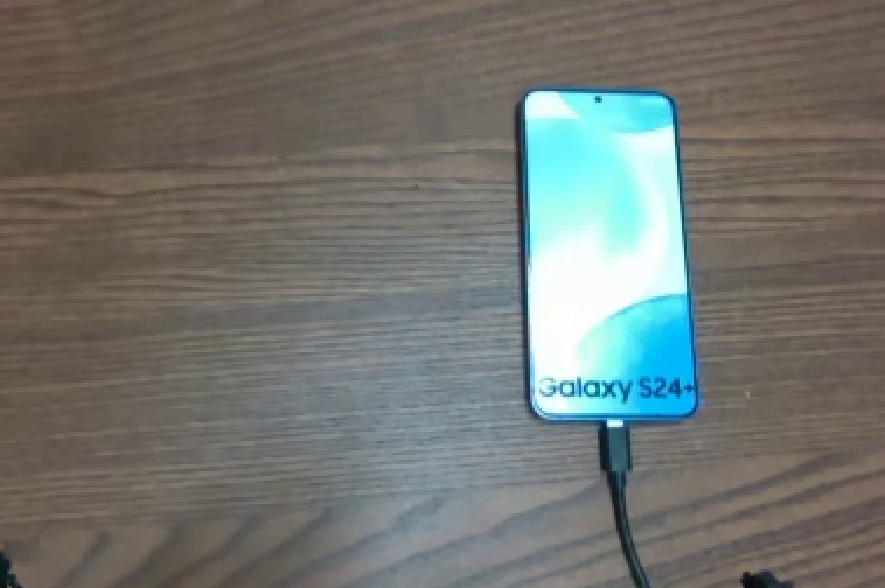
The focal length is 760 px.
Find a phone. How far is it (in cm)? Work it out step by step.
Pixel: (610, 339)
Endpoints: (602, 91), (615, 418)
Size in the image = √((615 - 602)² + (418 - 91)²) = 327 px
True size ≈ 15.6 cm
Distance = focal length × true size / size in the image = 760 × 15.6 / 327 = 36.3 cm
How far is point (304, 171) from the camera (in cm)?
35.4
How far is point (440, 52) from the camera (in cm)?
37.1
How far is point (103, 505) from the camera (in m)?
0.320
